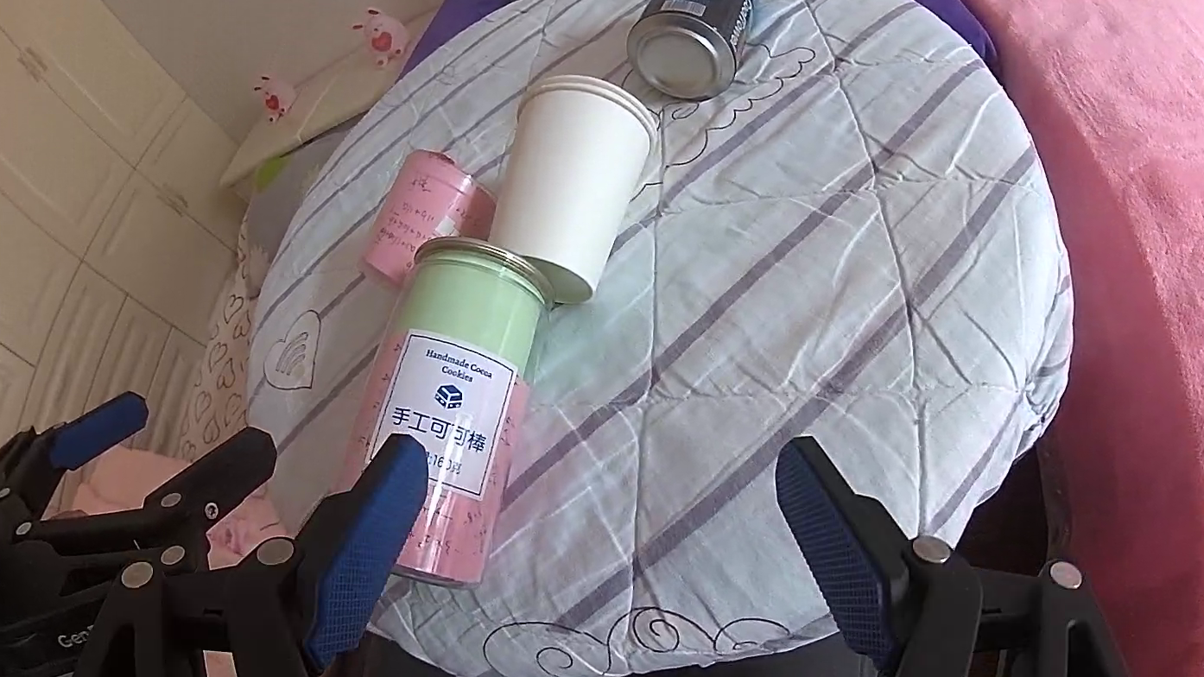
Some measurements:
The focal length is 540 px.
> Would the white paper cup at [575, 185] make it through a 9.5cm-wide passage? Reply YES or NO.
YES.
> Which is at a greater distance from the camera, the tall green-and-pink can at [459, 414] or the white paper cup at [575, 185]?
The white paper cup, by depth.
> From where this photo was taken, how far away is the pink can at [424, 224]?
It's roughly 25.4cm from the lens.
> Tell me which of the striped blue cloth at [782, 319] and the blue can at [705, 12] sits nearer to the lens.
Closer: the striped blue cloth
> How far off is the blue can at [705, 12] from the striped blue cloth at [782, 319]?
Roughly 17.3cm in a straight line.
